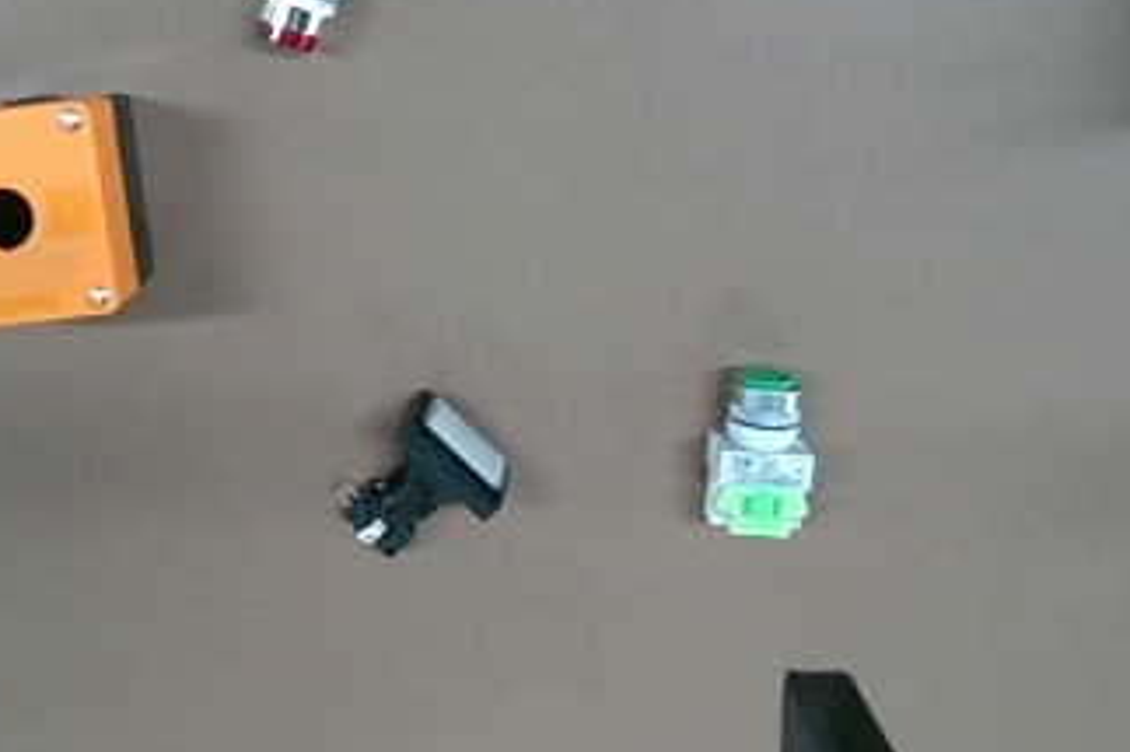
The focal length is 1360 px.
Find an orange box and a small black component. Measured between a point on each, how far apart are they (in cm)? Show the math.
Orange box: pixel (19, 194), depth ≈ 49.2 cm
Small black component: pixel (453, 463), depth ≈ 52.9 cm
Difference in the image plane ≈ 18.9 cm
Depth difference = 52.9 - 49.2 = 3.7 cm
Straight-line distance = √(difference in the image plane² + depth difference²) = √(18.9² + 3.7²) = 19.3 cm
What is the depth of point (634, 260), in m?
0.552
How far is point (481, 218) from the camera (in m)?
0.548
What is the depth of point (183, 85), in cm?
54.0
